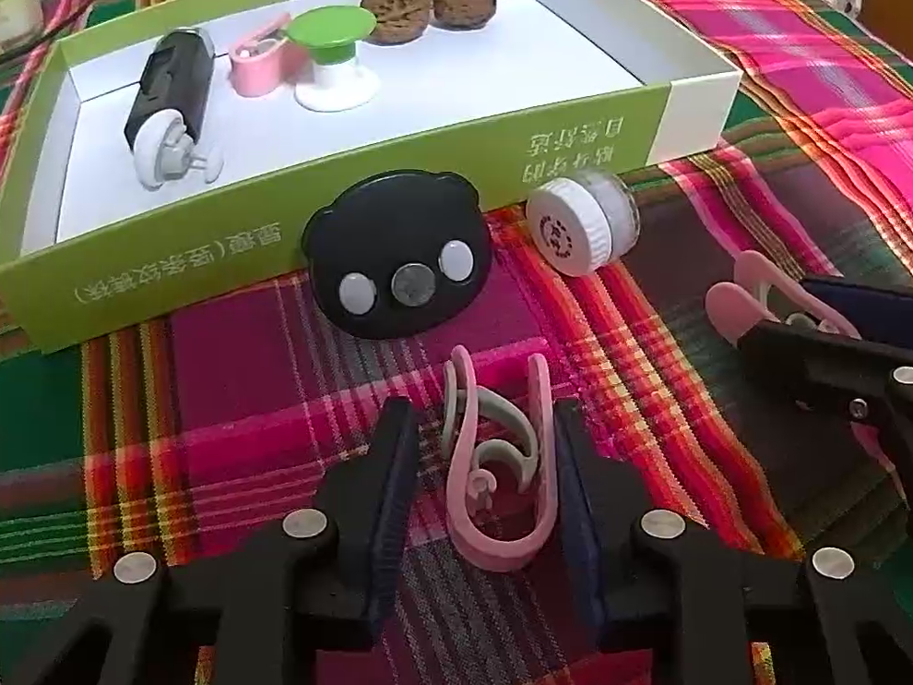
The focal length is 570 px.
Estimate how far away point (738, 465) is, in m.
0.123
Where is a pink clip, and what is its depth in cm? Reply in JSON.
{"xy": [496, 474], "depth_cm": 11.9}
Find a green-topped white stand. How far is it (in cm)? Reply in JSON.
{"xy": [328, 54], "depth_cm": 19.0}
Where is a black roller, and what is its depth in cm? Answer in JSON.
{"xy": [169, 104], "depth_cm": 17.0}
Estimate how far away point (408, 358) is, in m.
0.139
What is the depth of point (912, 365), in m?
0.095
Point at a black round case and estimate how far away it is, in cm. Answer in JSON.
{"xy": [401, 252], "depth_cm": 13.4}
